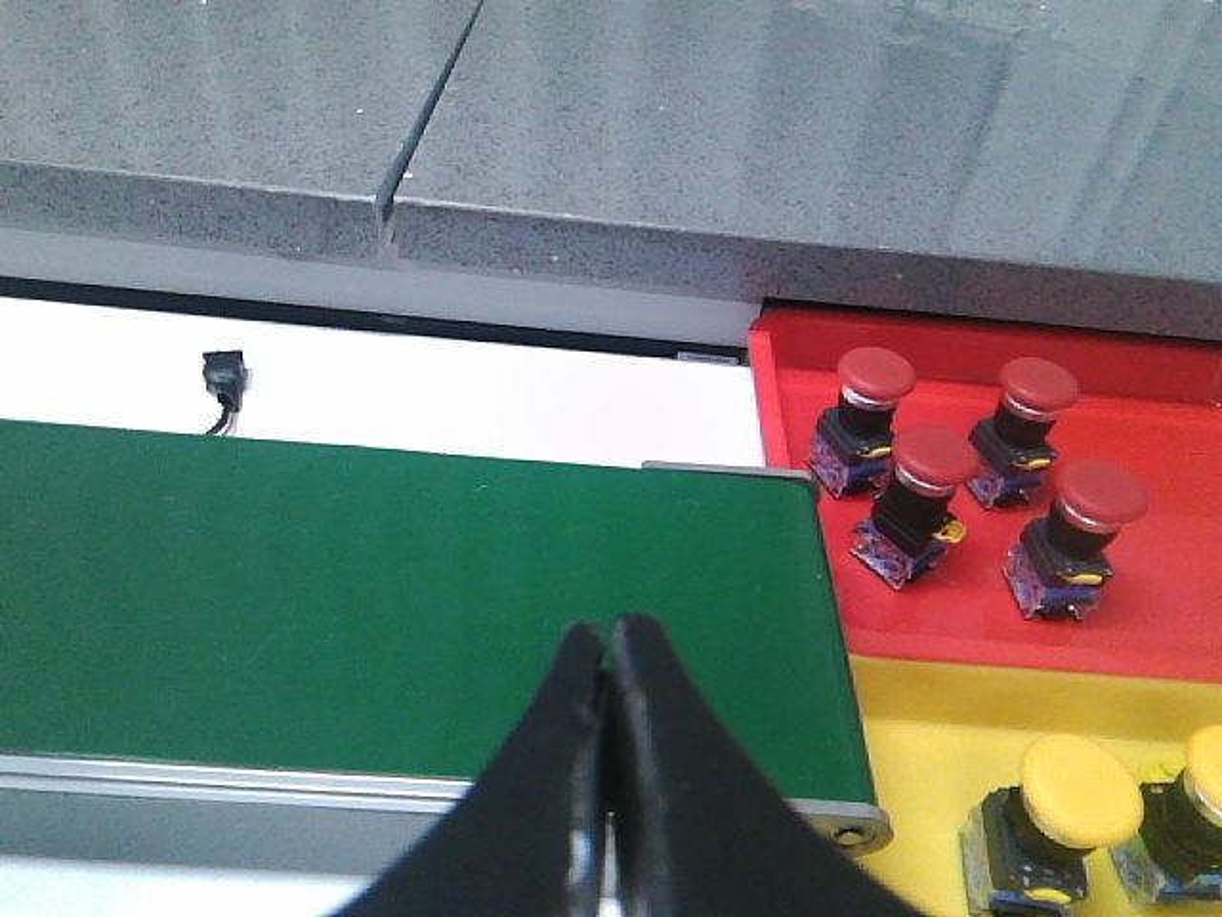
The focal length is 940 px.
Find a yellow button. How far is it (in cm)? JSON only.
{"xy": [1079, 793], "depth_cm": 30.1}
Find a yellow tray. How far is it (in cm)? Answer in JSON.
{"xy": [951, 726], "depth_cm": 40.4}
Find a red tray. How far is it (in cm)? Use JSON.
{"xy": [1148, 415], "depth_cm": 57.8}
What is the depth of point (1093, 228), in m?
0.558
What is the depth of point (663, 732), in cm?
8.5
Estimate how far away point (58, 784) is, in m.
0.299
